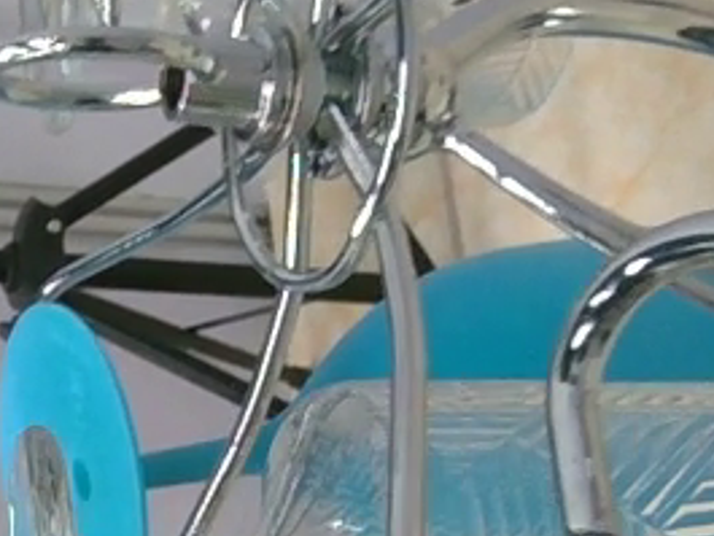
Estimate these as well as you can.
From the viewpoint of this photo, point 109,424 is 21.4 centimeters away.
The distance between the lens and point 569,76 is 65.4 centimeters.
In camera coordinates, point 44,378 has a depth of 23.9 centimeters.
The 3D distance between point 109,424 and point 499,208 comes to 49.8 centimeters.
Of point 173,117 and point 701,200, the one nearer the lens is point 173,117.
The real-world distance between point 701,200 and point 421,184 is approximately 22.3 centimeters.
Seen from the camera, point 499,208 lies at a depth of 69.4 centimeters.
